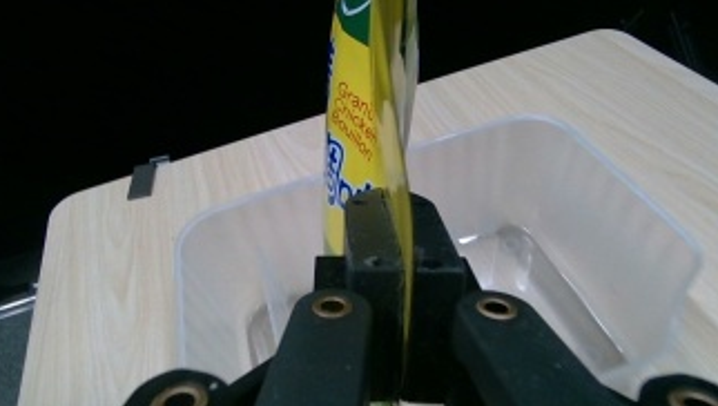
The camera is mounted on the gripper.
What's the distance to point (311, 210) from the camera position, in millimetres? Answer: 298 millimetres
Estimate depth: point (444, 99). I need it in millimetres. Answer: 476 millimetres
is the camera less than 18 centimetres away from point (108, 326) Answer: nope
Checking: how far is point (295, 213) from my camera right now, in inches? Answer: 11.6 inches
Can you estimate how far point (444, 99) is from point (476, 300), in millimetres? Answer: 424 millimetres
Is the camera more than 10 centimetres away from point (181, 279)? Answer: yep
